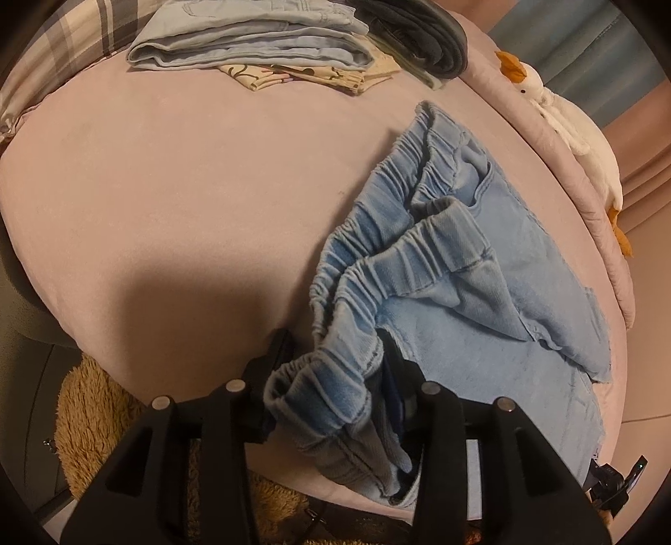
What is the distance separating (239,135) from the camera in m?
0.14

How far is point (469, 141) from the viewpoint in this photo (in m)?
0.17

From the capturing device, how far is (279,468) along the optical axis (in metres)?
0.09

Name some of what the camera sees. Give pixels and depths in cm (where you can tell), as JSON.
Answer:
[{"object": "pink-sheeted bed", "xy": [167, 200], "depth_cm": 10.8}, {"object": "white plush goose", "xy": [570, 129]}]

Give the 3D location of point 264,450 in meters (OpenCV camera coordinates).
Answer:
(-0.032, 0.077, 0.090)

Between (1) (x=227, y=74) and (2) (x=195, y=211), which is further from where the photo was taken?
(1) (x=227, y=74)

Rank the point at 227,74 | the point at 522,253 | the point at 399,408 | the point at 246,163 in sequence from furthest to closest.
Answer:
the point at 522,253 → the point at 227,74 → the point at 246,163 → the point at 399,408

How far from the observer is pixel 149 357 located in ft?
0.28

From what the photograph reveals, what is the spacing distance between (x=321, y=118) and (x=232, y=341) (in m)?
0.16

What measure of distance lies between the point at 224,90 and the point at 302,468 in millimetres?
248

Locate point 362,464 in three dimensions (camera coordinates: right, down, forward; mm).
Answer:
(10, 74, 80)

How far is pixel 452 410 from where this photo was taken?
0.203 ft

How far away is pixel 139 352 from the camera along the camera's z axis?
0.273 feet

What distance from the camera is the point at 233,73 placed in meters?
0.15

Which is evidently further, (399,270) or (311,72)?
(311,72)

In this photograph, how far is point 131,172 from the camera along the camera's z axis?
0.10 metres

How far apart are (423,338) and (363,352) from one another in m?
0.05

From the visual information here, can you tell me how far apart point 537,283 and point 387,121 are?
20.1 cm
